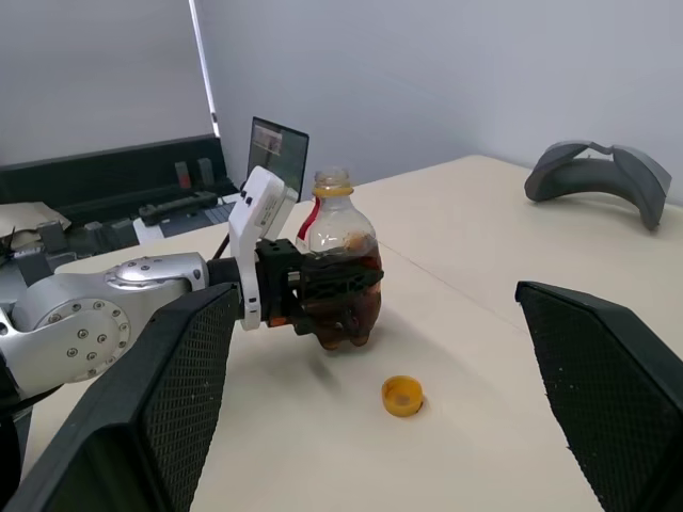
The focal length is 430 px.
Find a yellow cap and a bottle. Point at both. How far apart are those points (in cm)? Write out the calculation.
Yellow cap: pixel (401, 392), depth ≈ 32.0 cm
Bottle: pixel (335, 234), depth ≈ 31.7 cm
Difference in the image plane ≈ 12.9 cm
Depth difference = 32.0 − 31.7 = 0.3 cm
Straight-line distance = √(difference in the image plane² + depth difference²) = √(12.9² + 0.3²) = 12.9 cm
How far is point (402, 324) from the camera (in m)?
0.396
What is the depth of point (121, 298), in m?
0.253
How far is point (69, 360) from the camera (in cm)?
24.2
